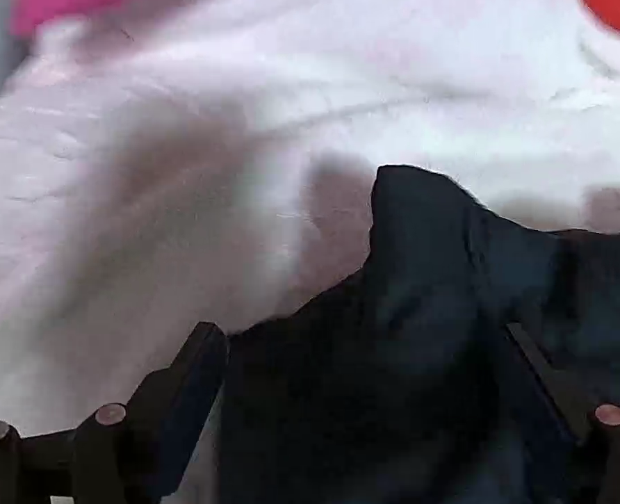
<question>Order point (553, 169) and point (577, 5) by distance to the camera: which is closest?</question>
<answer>Point (553, 169).</answer>
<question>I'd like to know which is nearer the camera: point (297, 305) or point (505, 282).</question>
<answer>Point (505, 282).</answer>
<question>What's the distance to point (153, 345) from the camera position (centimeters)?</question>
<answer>15.2 centimetres.</answer>
